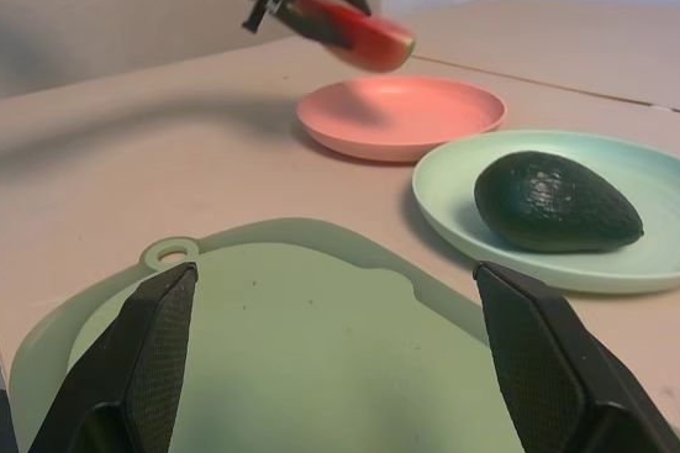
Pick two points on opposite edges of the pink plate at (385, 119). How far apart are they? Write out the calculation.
Physical size: about 18.2 cm
Endpoints: (300, 119), (502, 119)
Apparent size = 502 - 300 = 202 px
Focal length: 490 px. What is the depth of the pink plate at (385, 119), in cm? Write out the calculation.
Depth = focal length * physical size / apparent size = 490 * 18.2 / 202 = 44.1 cm
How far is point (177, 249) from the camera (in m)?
0.326
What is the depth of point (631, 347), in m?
0.233
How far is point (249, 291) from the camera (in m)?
0.285
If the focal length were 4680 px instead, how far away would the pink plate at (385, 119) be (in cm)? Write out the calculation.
Depth = focal length * physical size / apparent size = 4680 * 18.2 / 202 = 421.7 cm
